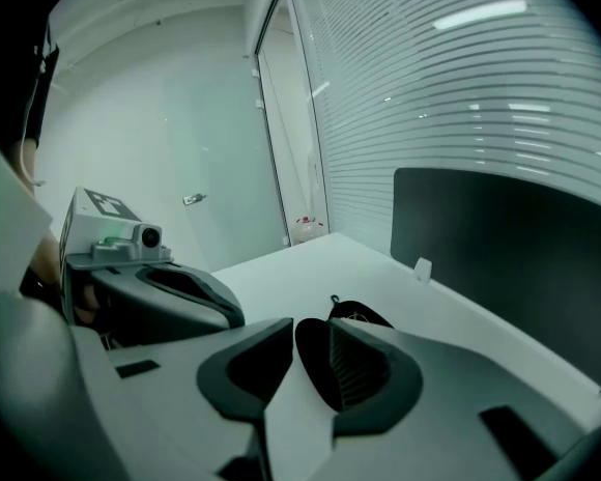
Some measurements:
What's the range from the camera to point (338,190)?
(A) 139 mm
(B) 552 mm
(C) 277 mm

B

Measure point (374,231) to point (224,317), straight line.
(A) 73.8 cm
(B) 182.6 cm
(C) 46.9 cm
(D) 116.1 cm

C

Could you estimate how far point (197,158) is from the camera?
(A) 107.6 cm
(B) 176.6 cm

A

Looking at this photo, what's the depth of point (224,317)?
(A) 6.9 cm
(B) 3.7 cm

A

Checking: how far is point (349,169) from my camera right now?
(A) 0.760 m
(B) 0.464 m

B

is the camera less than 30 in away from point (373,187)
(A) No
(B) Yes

B

